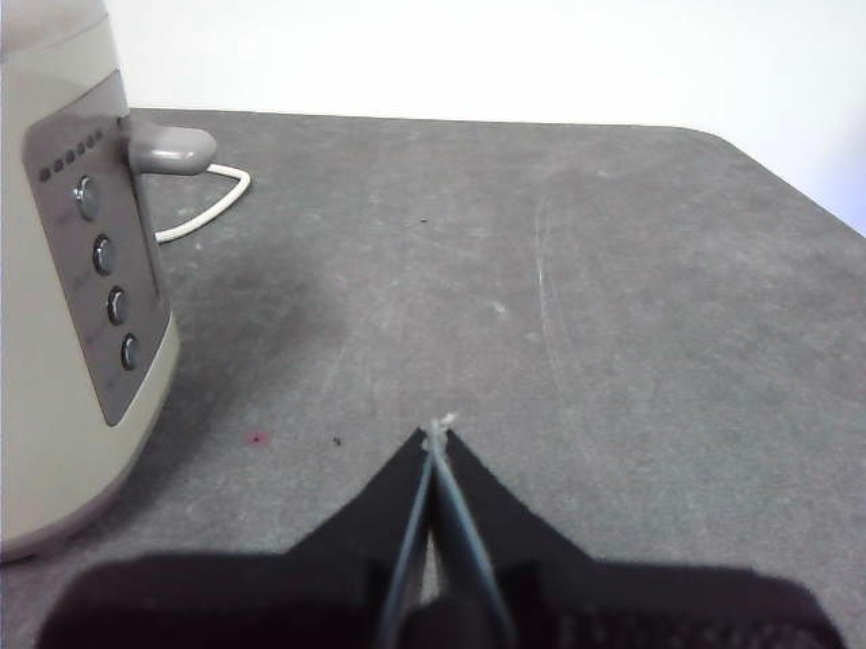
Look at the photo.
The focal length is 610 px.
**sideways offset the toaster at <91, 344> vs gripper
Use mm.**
117 mm left

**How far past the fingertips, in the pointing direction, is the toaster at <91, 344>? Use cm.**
7 cm

